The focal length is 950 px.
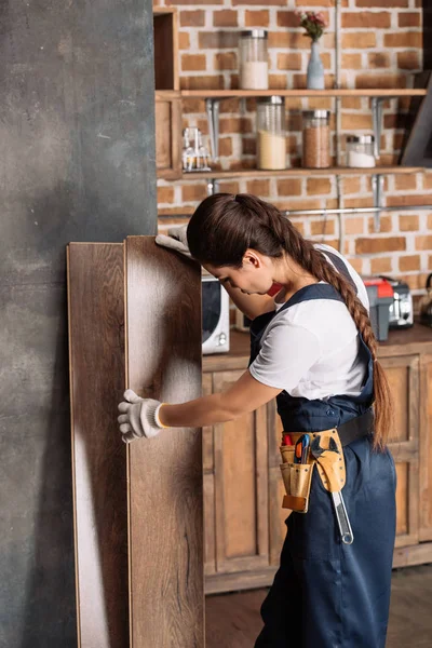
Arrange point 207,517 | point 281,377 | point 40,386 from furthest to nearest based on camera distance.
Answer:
1. point 207,517
2. point 40,386
3. point 281,377

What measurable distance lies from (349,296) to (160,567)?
0.85 metres

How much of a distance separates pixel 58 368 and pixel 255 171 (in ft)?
5.09

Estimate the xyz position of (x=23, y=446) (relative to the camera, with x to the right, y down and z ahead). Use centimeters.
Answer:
(-49, 31, 240)

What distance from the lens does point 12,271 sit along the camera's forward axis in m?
2.32

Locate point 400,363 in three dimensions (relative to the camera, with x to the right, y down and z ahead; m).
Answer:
(0.70, 0.15, 3.60)

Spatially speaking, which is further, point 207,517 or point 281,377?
point 207,517

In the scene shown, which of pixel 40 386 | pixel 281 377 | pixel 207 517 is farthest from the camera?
pixel 207 517

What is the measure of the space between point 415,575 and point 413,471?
16.1 inches

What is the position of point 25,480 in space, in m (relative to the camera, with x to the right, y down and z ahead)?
(-0.48, 0.40, 2.42)

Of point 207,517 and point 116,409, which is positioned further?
point 207,517

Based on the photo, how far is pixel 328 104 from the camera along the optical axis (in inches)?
156

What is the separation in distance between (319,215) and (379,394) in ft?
6.10

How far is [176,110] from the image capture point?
11.3ft

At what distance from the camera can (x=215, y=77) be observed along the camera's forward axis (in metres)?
3.80

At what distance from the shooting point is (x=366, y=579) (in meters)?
2.28

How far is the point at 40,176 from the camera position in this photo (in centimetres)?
230

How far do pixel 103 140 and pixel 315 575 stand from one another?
115 centimetres

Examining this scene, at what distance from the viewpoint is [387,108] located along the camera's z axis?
13.3 ft

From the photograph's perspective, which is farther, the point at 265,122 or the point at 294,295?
the point at 265,122

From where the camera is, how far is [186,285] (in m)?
2.38

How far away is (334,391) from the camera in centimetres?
221

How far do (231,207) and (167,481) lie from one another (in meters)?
0.76
